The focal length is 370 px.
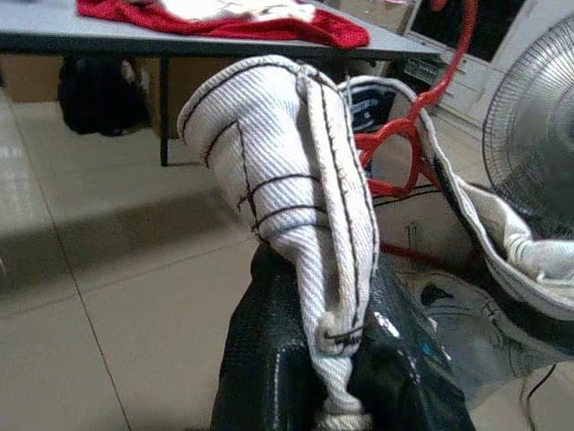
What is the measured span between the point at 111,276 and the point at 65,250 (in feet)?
0.51

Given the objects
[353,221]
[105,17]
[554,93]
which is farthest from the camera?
[554,93]

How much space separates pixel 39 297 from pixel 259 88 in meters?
1.04

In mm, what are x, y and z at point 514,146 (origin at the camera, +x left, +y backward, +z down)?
(-516, -832, -165)

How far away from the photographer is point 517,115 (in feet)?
2.66

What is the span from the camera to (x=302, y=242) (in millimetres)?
61

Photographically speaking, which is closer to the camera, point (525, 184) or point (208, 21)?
point (208, 21)

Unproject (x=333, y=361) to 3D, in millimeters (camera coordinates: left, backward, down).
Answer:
(-7, -58, 23)

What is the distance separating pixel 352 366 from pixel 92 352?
3.140 feet

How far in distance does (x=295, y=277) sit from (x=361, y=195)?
0.060ft

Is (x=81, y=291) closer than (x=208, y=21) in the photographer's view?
No

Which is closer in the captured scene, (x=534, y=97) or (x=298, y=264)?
(x=298, y=264)

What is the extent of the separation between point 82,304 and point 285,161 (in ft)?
3.34

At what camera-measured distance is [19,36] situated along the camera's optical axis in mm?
380

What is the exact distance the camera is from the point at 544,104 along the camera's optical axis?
0.76 meters

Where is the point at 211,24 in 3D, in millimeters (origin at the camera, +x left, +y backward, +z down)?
(117, -525, -283)

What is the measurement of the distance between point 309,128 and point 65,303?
1.03m

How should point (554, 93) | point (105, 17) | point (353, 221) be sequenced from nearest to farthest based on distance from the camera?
point (353, 221)
point (105, 17)
point (554, 93)

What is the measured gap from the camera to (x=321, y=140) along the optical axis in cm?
6.6

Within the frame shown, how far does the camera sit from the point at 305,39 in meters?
0.66

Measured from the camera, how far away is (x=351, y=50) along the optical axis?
71.5 cm

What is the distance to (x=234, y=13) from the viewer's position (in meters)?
0.58

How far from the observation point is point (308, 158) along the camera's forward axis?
0.07m
